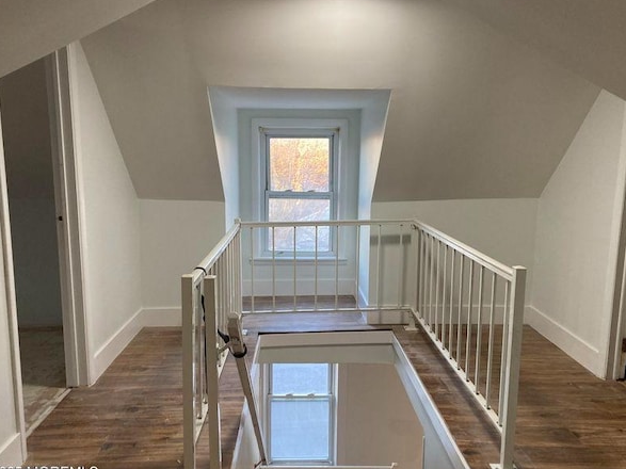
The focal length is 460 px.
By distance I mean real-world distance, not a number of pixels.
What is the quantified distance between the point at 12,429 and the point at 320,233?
2.96 m

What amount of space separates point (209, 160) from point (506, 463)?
2.51m

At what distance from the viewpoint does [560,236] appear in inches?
130

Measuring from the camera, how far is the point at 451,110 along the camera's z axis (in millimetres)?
3002

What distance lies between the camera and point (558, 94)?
2905 mm

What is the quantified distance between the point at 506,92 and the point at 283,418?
3662 mm

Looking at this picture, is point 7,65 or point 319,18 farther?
point 319,18

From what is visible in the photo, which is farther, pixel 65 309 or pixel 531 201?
pixel 531 201

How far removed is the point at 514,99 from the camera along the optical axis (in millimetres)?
2952

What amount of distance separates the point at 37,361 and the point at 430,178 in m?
2.98

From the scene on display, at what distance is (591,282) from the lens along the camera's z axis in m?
2.90

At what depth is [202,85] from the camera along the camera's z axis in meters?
2.84

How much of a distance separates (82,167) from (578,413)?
295 centimetres

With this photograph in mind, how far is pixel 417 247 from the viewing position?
3.56 metres

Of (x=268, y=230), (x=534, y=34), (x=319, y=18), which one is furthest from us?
(x=268, y=230)

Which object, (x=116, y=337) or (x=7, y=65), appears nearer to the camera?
(x=7, y=65)

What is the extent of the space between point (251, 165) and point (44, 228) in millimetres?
1760

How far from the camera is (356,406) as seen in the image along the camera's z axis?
444cm

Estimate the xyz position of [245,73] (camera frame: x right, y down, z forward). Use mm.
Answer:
(-400, -962, 2785)

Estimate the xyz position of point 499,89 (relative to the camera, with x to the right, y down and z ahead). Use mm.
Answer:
(1160, -905, 2880)

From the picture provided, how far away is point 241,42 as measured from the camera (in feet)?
8.56

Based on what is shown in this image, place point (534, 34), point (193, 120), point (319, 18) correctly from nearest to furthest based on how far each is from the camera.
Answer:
point (534, 34) → point (319, 18) → point (193, 120)

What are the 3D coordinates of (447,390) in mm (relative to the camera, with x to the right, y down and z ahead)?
(737, 857, 2526)
